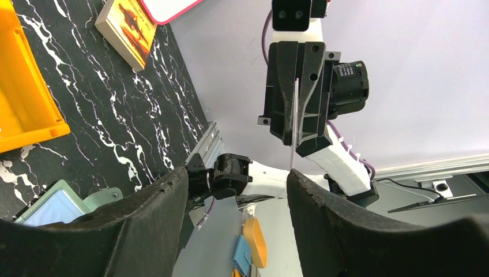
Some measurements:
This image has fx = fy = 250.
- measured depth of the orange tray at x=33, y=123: 26.3 cm.
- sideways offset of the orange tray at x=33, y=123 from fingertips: Left by 21.9 cm.
